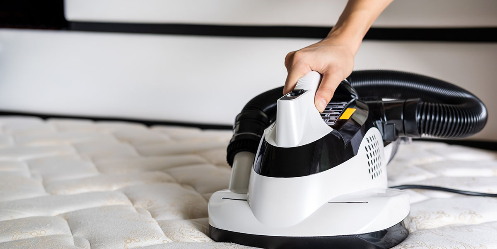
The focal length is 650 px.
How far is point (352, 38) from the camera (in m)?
0.896
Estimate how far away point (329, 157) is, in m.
0.756
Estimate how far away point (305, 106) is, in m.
0.746
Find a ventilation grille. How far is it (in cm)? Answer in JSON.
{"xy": [373, 156], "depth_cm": 82.2}
